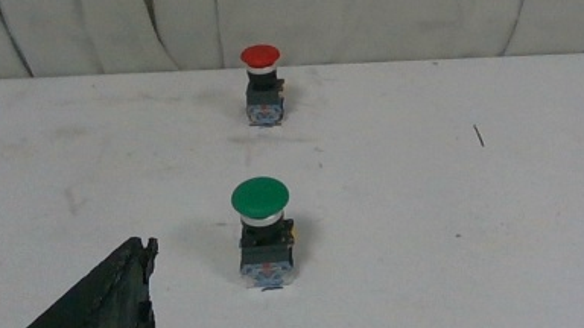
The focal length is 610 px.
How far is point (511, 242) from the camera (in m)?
0.464
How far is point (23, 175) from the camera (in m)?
0.555
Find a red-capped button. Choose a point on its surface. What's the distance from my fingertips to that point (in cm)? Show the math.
Where the fingertips would meet: pixel (372, 240), depth ≈ 10.0 cm
Red-capped button: pixel (260, 55), depth ≈ 58.5 cm
Ahead = object depth - fingertip depth = 58.5 - 10.0 = 48.5 cm
Right of the fingertips ≈ -7.0 cm
Down from the fingertips ≈ -7.0 cm
Straight-line distance = √(ahead² + right² + down²) = √(48.5² + (-7.0)² + (-7.0)²) = 49.5 cm
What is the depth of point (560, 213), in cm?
49.0
